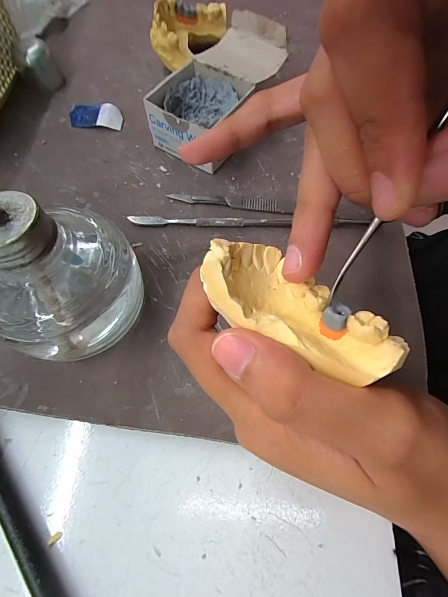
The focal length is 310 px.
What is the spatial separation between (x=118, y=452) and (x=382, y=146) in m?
0.161

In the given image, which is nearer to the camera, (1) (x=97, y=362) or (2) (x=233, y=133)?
(2) (x=233, y=133)

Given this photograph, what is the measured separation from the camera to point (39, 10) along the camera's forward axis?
0.270 m

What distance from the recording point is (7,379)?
6.07 inches

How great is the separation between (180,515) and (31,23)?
1.308ft

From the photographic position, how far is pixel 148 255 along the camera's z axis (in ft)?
0.626

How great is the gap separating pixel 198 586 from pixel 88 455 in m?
0.074

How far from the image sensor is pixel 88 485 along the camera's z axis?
14.3 centimetres

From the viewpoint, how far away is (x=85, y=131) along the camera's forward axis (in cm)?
23.2

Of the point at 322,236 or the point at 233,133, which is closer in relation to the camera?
the point at 322,236

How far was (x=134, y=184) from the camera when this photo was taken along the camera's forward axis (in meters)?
0.215

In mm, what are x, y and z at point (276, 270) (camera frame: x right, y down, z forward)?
(18, -9, 105)

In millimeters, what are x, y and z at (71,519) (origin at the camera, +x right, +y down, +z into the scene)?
(-69, 99, 137)

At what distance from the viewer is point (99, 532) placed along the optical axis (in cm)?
13.5

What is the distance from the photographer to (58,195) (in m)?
0.209

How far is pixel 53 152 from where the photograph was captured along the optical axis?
0.736 feet

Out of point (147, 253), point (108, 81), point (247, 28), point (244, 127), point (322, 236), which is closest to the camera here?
point (322, 236)

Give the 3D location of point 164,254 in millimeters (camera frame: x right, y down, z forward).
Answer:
(-37, -28, 192)

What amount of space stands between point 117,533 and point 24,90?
1.028 feet

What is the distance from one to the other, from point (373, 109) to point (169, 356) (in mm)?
138

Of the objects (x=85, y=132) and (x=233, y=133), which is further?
(x=85, y=132)

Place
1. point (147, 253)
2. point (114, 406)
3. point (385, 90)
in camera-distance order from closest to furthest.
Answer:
point (385, 90)
point (114, 406)
point (147, 253)

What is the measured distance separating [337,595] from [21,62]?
381mm
